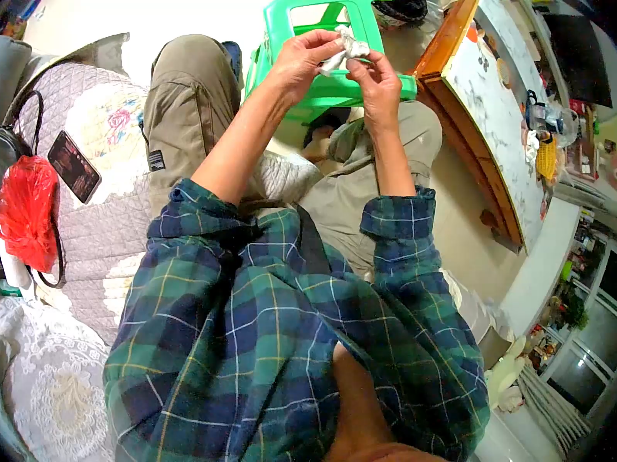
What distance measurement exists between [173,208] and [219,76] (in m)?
0.192

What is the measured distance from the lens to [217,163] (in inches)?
9.87

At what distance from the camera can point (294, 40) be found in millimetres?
235

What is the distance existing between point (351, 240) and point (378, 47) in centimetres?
35.9

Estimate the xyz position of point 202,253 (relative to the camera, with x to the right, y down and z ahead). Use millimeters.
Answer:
(-112, 24, 233)

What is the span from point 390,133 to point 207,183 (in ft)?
0.808

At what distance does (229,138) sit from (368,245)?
0.295m

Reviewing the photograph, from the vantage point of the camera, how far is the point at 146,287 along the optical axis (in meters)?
0.186

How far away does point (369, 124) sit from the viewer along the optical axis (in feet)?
1.026

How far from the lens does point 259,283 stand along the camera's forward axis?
0.814 feet

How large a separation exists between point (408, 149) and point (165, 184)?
1.272 feet

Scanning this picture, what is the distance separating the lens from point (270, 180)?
476 millimetres

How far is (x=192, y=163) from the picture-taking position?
11.58 inches

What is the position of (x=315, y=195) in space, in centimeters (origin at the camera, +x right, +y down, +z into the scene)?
(1.4, -7.2, 47.3)

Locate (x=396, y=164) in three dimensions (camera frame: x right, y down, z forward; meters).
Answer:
(0.129, -0.096, 0.318)

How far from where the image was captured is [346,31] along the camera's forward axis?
0.216m

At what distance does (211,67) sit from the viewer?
0.788 ft

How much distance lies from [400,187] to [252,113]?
231 mm
